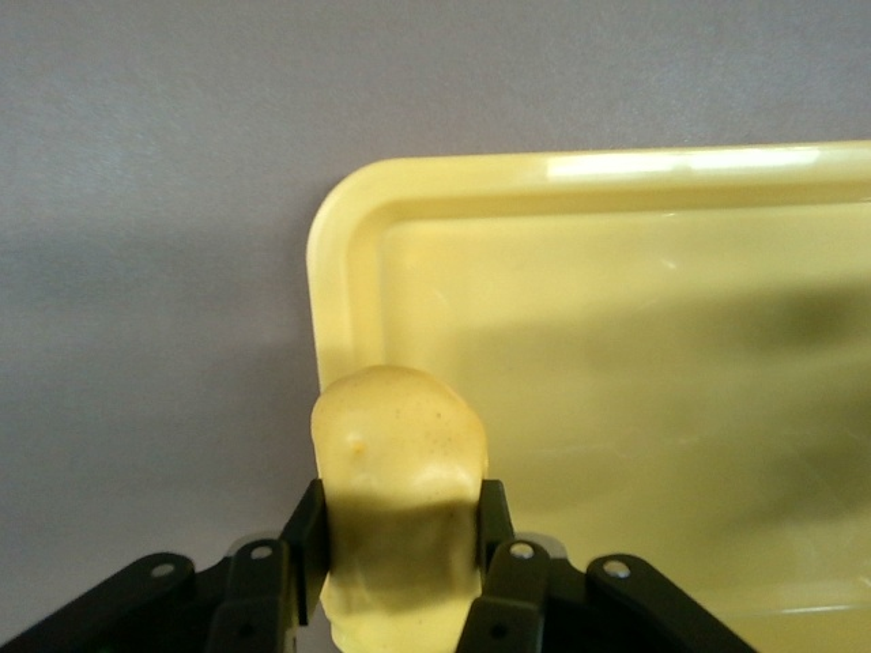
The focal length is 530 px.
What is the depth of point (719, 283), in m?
0.232
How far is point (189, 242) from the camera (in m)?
0.219
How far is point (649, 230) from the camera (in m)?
0.225
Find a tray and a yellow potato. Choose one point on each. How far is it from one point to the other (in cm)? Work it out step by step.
Tray: at (648, 319), depth ≈ 23.4 cm
Yellow potato: at (400, 445), depth ≈ 13.7 cm
Offset in the image plane ≈ 10.9 cm
Depth offset = 23.4 − 13.7 = 9.7 cm
Distance = √(offset in the image plane² + depth offset²) = √(10.9² + 9.7²) = 14.6 cm
